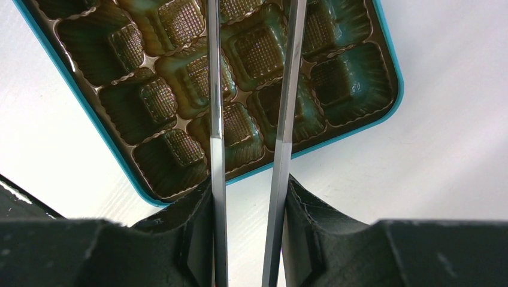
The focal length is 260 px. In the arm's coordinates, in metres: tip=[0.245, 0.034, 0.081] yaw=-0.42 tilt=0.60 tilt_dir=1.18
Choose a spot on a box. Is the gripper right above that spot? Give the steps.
Box: at (341, 81)
Where the gripper would land: (251, 156)
Gap right in the image ≈ 0.067 m
Gap up in the image ≈ 0.049 m
Image right, in the arm's axes = (cos(yaw), sin(yaw)) = (cos(-0.42), sin(-0.42)) = (0.913, -0.408)
Image up, in the arm's axes = (-sin(yaw), cos(yaw)) = (0.408, 0.913)
Move = gap right · image right + gap up · image up = 0.067 · (0.913, -0.408) + 0.049 · (0.408, 0.913) = (0.081, 0.017) m
Goal = tip + move = (0.245, 0.034) + (0.081, 0.017) = (0.326, 0.051) m
Distance to move = √(0.081² + 0.017²) = 0.083 m
Lined up (within 0.02 m)? 0.083 ≥ 0.02, so no
